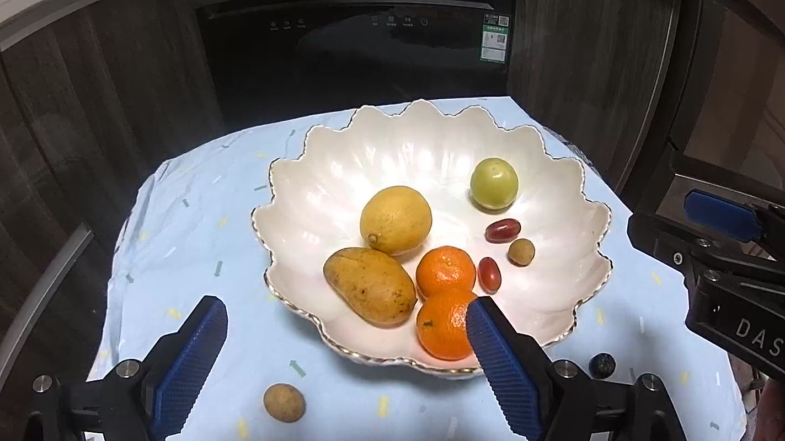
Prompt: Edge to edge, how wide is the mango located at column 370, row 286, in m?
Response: about 0.047 m

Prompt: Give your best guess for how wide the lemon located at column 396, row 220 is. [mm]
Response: about 55 mm

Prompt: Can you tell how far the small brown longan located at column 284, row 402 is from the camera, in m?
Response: about 0.186 m

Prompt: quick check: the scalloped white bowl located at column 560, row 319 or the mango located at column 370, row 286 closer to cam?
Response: the scalloped white bowl

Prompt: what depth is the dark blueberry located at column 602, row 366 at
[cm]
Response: about 17.6 cm

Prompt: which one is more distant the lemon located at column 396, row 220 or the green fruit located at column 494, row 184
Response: the green fruit

